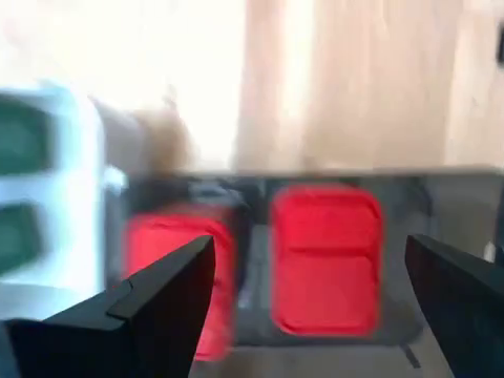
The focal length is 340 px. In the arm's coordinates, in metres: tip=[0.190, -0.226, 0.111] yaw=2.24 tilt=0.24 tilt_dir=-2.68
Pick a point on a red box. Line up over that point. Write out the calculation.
Red box: at (327, 216)
Where the gripper would land: (293, 226)
Gap right in the image ~ 0.015 m
Gap up in the image ~ 0.004 m
Image right, in the arm's axes = (cos(yaw), sin(yaw)) = (cos(2.24), sin(2.24)) = (-0.620, 0.784)
Image up, in the arm's axes = (-sin(yaw), cos(yaw)) = (-0.784, -0.620)
Move = gap right * image right + gap up * image up = 0.015 * (-0.620, 0.784) + 0.004 * (-0.784, -0.620) = (-0.012, 0.009) m
New position = tip + move = (0.190, -0.226) + (-0.012, 0.009) = (0.178, -0.217) m
Length of the move = sqrt((-0.012)**2 + 0.009**2) = 0.015 m
Lined up to begin with (within 0.02 m)? 0.015 < 0.02, so yes
